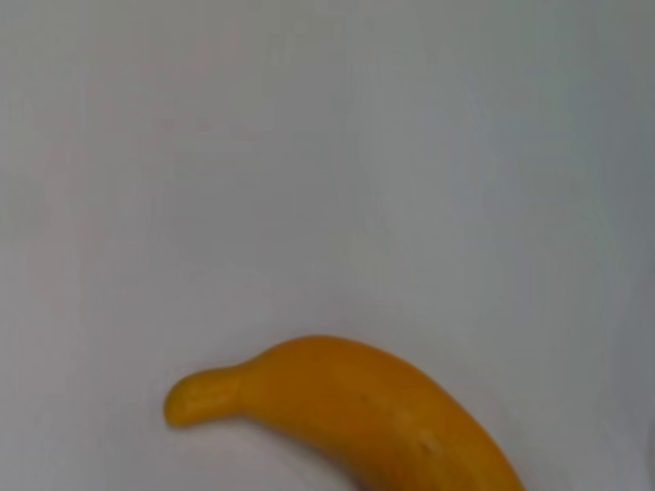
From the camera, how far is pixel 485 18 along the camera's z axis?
31.3 centimetres

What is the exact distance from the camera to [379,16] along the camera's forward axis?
308mm

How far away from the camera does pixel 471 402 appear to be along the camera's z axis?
0.719ft
